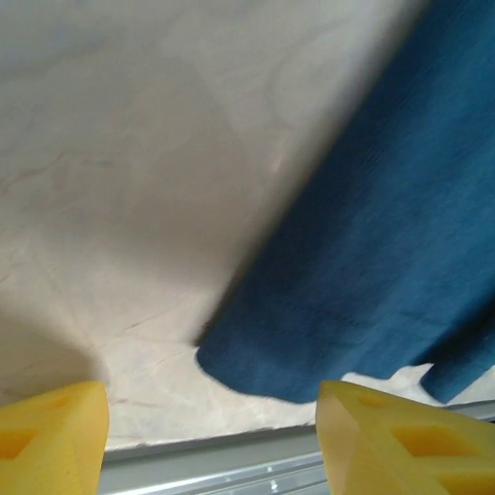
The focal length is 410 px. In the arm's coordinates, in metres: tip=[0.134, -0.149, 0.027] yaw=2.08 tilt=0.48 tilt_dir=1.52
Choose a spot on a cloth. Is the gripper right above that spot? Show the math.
Cloth: at (403, 260)
Where the gripper would land: (190, 357)
Error right in the picture ≈ 0.051 m
Error up in the picture ≈ 0.023 m
Picture right, in the arm's axes = (cos(yaw), sin(yaw)) = (cos(2.08), sin(2.08)) = (-0.487, 0.873)
Picture up, in the arm's axes = (-sin(yaw), cos(yaw)) = (-0.873, -0.487)
Move = error right · picture right + error up · picture up = 0.051 · (-0.487, 0.873) + 0.023 · (-0.873, -0.487) = (-0.045, 0.033) m
Goal = tip + move = (0.134, -0.149) + (-0.045, 0.033) = (0.089, -0.116) m
Length of the move = √((-0.045)² + 0.033²) = 0.056 m
Lined up (within 0.02 m)? 0.056 ≥ 0.02, so no
